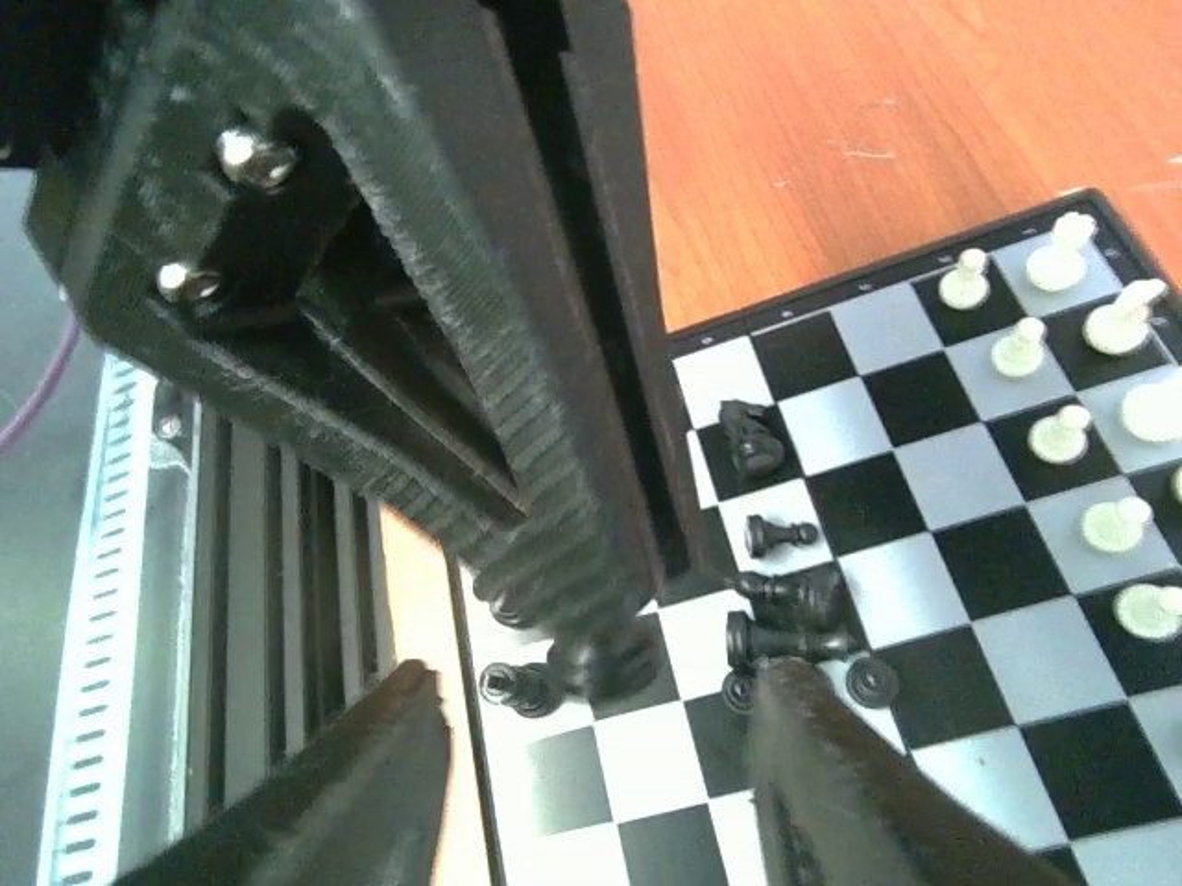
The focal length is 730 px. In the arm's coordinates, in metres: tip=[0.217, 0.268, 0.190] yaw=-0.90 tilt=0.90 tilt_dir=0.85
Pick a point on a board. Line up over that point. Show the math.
Board: at (1031, 709)
Spot straight below the gripper: (710, 743)
Offset right in the picture ≈ 0.096 m
Offset up in the picture ≈ 0.009 m
Picture right, in the arm's axes = (cos(yaw), sin(yaw)) = (cos(-0.90), sin(-0.90)) = (0.622, -0.783)
Picture up, in the arm's axes = (-sin(yaw), cos(yaw)) = (0.783, 0.622)
Move = offset right × picture right + offset up × picture up = 0.096 × (0.622, -0.783) + 0.009 × (0.783, 0.622) = (0.067, -0.070) m
Goal = tip + move = (0.217, 0.268) + (0.067, -0.070) = (0.284, 0.198) m
Distance to move = √(0.067² + (-0.070)²) = 0.097 m
Lined up before the move (within 0.02 m)? 0.097 ≥ 0.02, so no
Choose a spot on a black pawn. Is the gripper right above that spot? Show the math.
Black pawn: at (765, 536)
Spot straight below the gripper: (710, 743)
Offset right in the picture ≈ 0.023 m
Offset up in the picture ≈ 0.065 m
Picture right, in the arm's axes = (cos(yaw), sin(yaw)) = (cos(-0.90), sin(-0.90)) = (0.622, -0.783)
Picture up, in the arm's axes = (-sin(yaw), cos(yaw)) = (0.783, 0.622)
Move = offset right × picture right + offset up × picture up = 0.023 × (0.622, -0.783) + 0.065 × (0.783, 0.622) = (0.065, 0.022) m
Goal = tip + move = (0.217, 0.268) + (0.065, 0.022) = (0.282, 0.290) m
Distance to move = √(0.065² + 0.022²) = 0.069 m
Lined up (within 0.02 m)? 0.069 ≥ 0.02, so no
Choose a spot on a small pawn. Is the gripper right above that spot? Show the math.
Small pawn: at (1016, 355)
Spot straight below the gripper: (710, 743)
Offset right in the picture ≈ 0.114 m
Offset up in the picture ≈ 0.123 m
Picture right, in the arm's axes = (cos(yaw), sin(yaw)) = (cos(-0.90), sin(-0.90)) = (0.622, -0.783)
Picture up, in the arm's axes = (-sin(yaw), cos(yaw)) = (0.783, 0.622)
Move = offset right × picture right + offset up × picture up = 0.114 × (0.622, -0.783) + 0.123 × (0.783, 0.622) = (0.167, -0.013) m
Goal = tip + move = (0.217, 0.268) + (0.167, -0.013) = (0.384, 0.255) m
Distance to move = √(0.167² + (-0.013)²) = 0.168 m
Lined up (within 0.02 m)? 0.168 ≥ 0.02, so no
